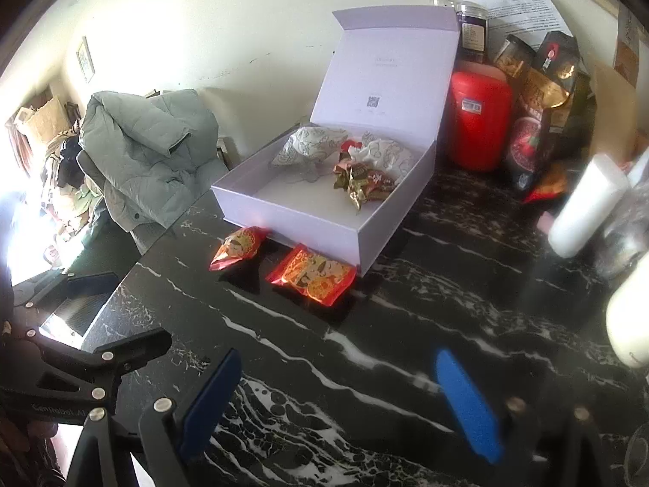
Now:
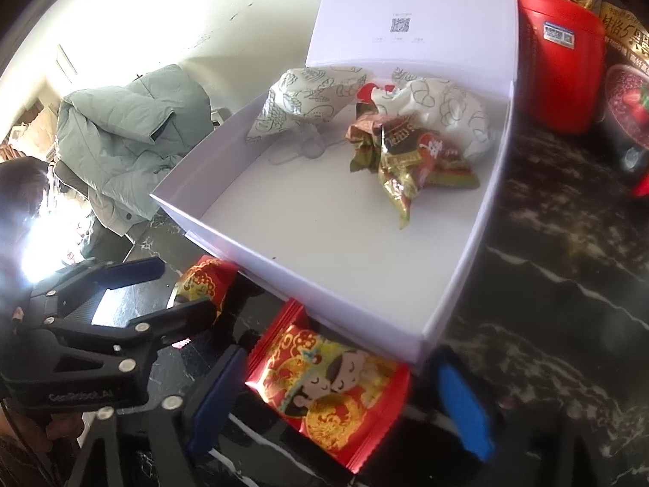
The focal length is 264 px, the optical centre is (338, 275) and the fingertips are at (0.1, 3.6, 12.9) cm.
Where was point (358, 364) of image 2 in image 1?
[333, 265]
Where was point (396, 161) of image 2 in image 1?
[356, 183]
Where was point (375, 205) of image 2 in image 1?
[344, 206]
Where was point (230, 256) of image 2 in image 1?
[266, 221]
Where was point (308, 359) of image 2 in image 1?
[309, 262]
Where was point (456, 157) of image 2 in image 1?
[389, 184]
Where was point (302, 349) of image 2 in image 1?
[307, 258]
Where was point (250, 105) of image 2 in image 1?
[275, 144]
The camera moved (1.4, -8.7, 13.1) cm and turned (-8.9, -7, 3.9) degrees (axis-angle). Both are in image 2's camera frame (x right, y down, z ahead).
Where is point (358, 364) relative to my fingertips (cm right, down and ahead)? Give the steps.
Match in image 1: (333, 265)
Lens distortion: small
Without the rotation = (333, 265) rotated by (8.9, 7, -3.9) degrees = (363, 222)
Shift in y = 222 - 364 = -142 px
Pixels from centre = 222 - 275 = -53 px
Depth = (focal length * move down - pixels from centre * move ahead) / shift = (264 * (-8.7) - (-53) * 13.1) / (-142) = (-2296.8 - (-694.3)) / (-142) = -1602.5 / (-142) = 11.3 cm
Right of the camera ≈ 0.9 cm
Down from the camera ≈ 4.0 cm
Offset = (right, down, depth) - fingertips = (0.9, 4.0, 11.3) - (0.1, 3.6, 12.9) = (0.8, 0.4, -1.6) cm
Between the fingers? yes
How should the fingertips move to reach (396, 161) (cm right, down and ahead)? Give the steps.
Match in image 1: (356, 183)
Lens distortion: small
Without the rotation = (356, 183) rotated by (8.9, 7, -3.9) degrees = (383, 130)
Shift in y = 130 - 161 = -31 px
Pixels from centre = 130 - 275 = -145 px
Depth = (focal length * move down - pixels from centre * move ahead) / shift = (264 * (-8.7) - (-145) * 13.1) / (-31) = (-2296.8 - (-1899.5)) / (-31) = -397.3 / (-31) = 12.8 cm
Right of the camera ≈ 3.1 cm
Down from the camera ≈ -6.1 cm
Offset = (right, down, depth) - fingertips = (3.1, -6.1, 12.8) - (0.1, 3.6, 12.9) = (3.0, -9.7, -0.1) cm
Between the fingers? no
